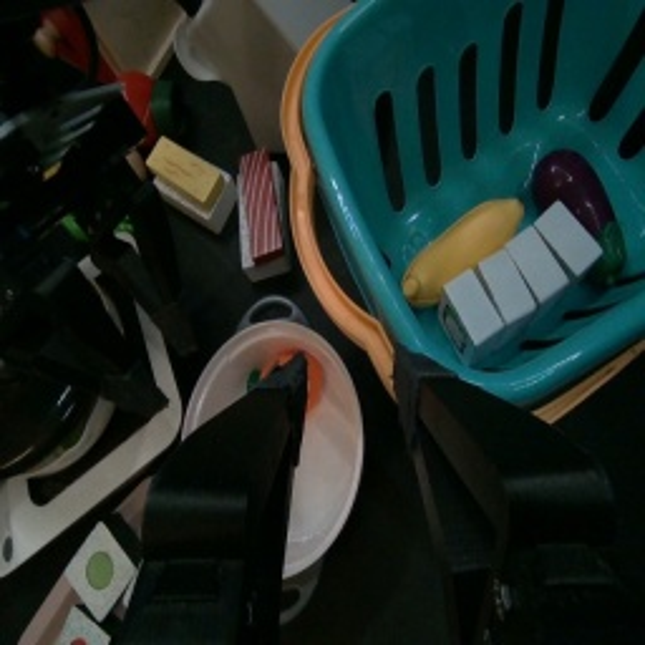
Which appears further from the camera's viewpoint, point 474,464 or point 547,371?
point 547,371

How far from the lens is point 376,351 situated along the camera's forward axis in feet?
0.559

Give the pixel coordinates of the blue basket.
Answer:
[479, 152]

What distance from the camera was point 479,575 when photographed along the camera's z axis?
9.9cm

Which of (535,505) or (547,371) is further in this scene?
(547,371)

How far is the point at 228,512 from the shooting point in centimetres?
7.1

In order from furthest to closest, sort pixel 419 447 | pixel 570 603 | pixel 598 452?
pixel 598 452
pixel 419 447
pixel 570 603

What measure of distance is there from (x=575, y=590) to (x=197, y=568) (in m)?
0.065

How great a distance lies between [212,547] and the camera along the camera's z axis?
70 mm

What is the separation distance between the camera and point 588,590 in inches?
2.58

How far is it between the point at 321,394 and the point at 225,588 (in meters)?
0.210

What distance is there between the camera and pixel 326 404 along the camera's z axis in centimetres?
27.8

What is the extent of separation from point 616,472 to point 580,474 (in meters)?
0.216

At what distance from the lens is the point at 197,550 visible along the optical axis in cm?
7.0

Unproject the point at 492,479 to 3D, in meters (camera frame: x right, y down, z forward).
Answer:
(0.033, 0.022, 0.076)

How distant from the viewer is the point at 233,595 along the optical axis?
7.0cm

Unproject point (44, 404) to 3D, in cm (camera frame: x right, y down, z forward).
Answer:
(-17.8, 3.9, 25.1)

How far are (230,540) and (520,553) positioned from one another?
0.052m
